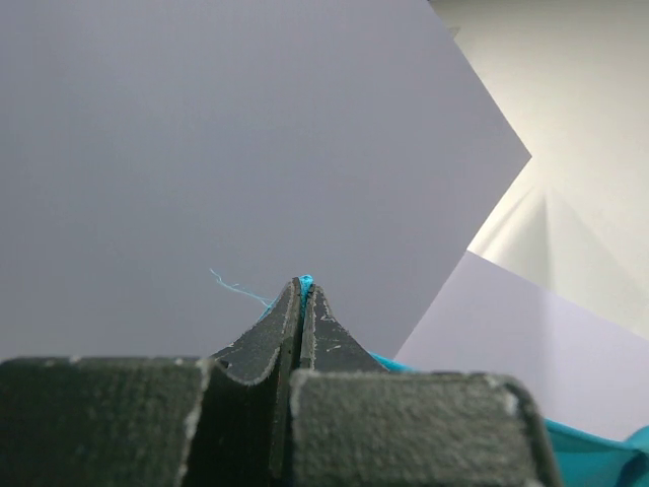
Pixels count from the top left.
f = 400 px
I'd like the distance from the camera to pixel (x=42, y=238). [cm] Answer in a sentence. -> The depth at pixel (x=42, y=238) is 63.3 cm.
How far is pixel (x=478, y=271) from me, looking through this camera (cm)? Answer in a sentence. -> The range from the camera to pixel (x=478, y=271) is 122.1 cm.
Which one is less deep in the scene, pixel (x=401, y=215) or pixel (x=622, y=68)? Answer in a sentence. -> Checking pixel (x=401, y=215) against pixel (x=622, y=68), the one with less depth is pixel (x=401, y=215).
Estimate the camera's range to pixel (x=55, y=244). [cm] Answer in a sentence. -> The distance between the camera and pixel (x=55, y=244) comes out to 64.2 cm.
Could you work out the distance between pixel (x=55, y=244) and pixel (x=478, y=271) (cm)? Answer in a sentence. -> Taking depth into account, pixel (x=55, y=244) and pixel (x=478, y=271) are 108.7 cm apart.
